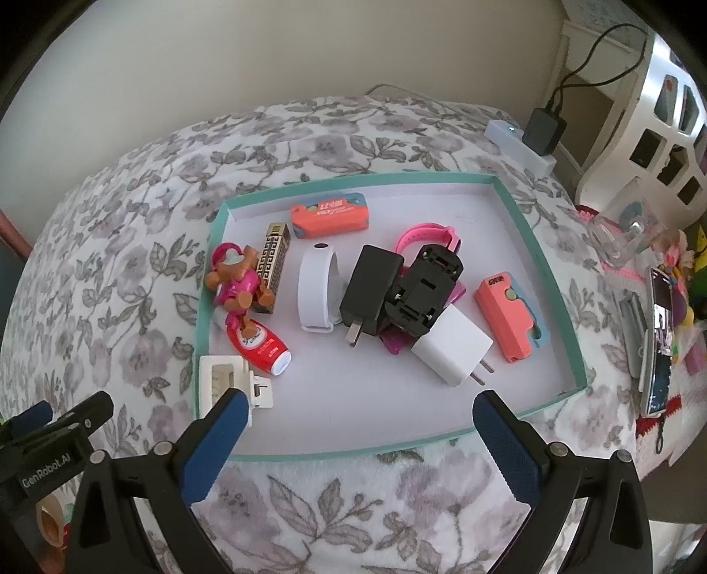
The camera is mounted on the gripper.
the black plug at [371, 292] depth estimate: 17.3 centimeters
camera-to-point at [273, 98] distance: 38.7 centimeters
the point at [143, 240] z distance from camera: 26.0 centimeters
lens-to-black toy car at [424, 287] distance: 17.3 centimeters
depth to the red tube at [261, 345]: 18.0 centimeters
range to the tray at [541, 263]: 20.1 centimeters
camera proximity the coral case at [332, 219] vs the toy dog at [237, 281]: The toy dog
greater camera distance (the white plug at [451, 349], the gold box at [274, 265]): The gold box
